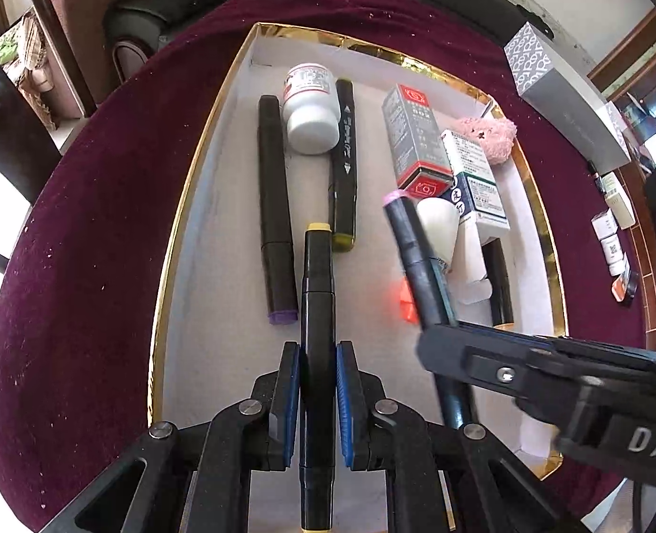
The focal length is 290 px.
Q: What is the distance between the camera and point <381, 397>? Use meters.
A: 0.084m.
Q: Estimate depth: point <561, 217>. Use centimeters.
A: 26.0cm.
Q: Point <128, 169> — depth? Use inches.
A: 5.2in.
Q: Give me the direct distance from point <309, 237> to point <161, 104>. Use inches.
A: 5.5in.
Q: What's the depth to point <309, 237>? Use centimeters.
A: 13.7cm.
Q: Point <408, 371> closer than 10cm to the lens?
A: No.
